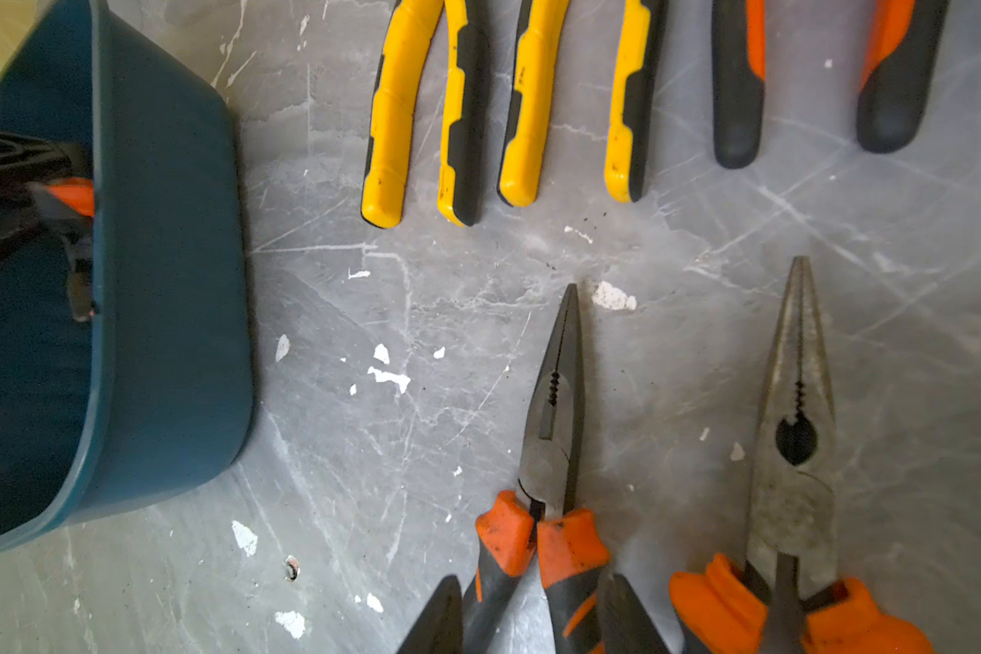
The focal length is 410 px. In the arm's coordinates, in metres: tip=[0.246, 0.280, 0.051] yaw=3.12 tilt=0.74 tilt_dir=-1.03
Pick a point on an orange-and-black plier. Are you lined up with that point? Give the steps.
Orange-and-black plier: at (542, 525)
Spot straight below the gripper: (565, 566)
Offset right in the image ≈ -0.008 m
Offset up in the image ≈ 0.010 m
Image right, in the arm's axes = (cos(yaw), sin(yaw)) = (cos(3.12), sin(3.12)) = (-1.000, 0.022)
Image up, in the arm's axes = (-sin(yaw), cos(yaw)) = (-0.022, -1.000)
Move = offset right × image right + offset up × image up = -0.008 × (-1.000, 0.022) + 0.010 × (-0.022, -1.000) = (0.008, -0.010) m
Goal = tip + move = (0.246, 0.280) + (0.008, -0.010) = (0.254, 0.270) m
Distance to move = √(0.008² + (-0.010)²) = 0.013 m
Lined up (within 0.02 m)? 0.013 < 0.02, so yes
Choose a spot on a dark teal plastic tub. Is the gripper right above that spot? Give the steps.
Dark teal plastic tub: at (92, 418)
Spot straight below the gripper: (565, 566)
Offset right in the image ≈ -0.154 m
Offset up in the image ≈ 0.038 m
Image right, in the arm's axes = (cos(yaw), sin(yaw)) = (cos(3.12), sin(3.12)) = (-1.000, 0.022)
Image up, in the arm's axes = (-sin(yaw), cos(yaw)) = (-0.022, -1.000)
Move = offset right × image right + offset up × image up = -0.154 × (-1.000, 0.022) + 0.038 × (-0.022, -1.000) = (0.153, -0.041) m
Goal = tip + move = (0.246, 0.280) + (0.153, -0.041) = (0.399, 0.239) m
Distance to move = √(0.153² + (-0.041)²) = 0.158 m
Lined up (within 0.02 m)? 0.158 ≥ 0.02, so no
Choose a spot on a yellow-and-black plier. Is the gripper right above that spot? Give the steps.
Yellow-and-black plier: at (391, 178)
Spot straight below the gripper: (565, 566)
Offset right in the image ≈ -0.078 m
Offset up in the image ≈ 0.132 m
Image right, in the arm's axes = (cos(yaw), sin(yaw)) = (cos(3.12), sin(3.12)) = (-1.000, 0.022)
Image up, in the arm's axes = (-sin(yaw), cos(yaw)) = (-0.022, -1.000)
Move = offset right × image right + offset up × image up = -0.078 × (-1.000, 0.022) + 0.132 × (-0.022, -1.000) = (0.075, -0.134) m
Goal = tip + move = (0.246, 0.280) + (0.075, -0.134) = (0.321, 0.146) m
Distance to move = √(0.075² + (-0.134)²) = 0.154 m
Lined up (within 0.02 m)? 0.154 ≥ 0.02, so no
